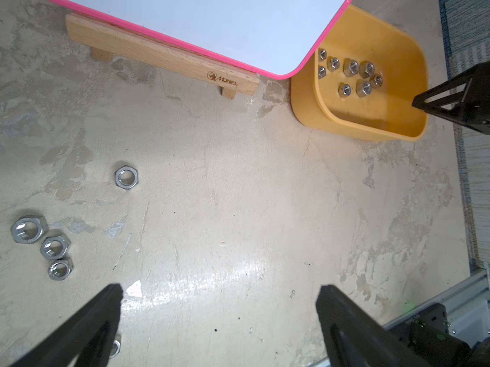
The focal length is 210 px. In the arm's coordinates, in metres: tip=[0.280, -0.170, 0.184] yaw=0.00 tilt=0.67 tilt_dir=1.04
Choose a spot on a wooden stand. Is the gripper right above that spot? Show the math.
Wooden stand: at (161, 54)
Going straight down, the gripper lands at: (171, 235)
Offset right in the picture: about -0.022 m
Offset up in the picture: about 0.172 m
Picture right, in the arm's axes = (cos(yaw), sin(yaw)) = (cos(0.00), sin(0.00)) = (1.000, 0.000)
Picture up, in the arm's axes = (-sin(yaw), cos(yaw)) = (0.000, 1.000)
Move = offset right * picture right + offset up * picture up = -0.022 * (1.000, 0.000) + 0.172 * (0.000, 1.000) = (-0.022, 0.172) m
Target = tip + move = (0.280, -0.170) + (-0.022, 0.172) = (0.258, 0.002) m
Length of the move = sqrt((-0.022)^2 + 0.172^2) = 0.173 m
Lined up (within 0.02 m)? 0.173 >= 0.02, so no
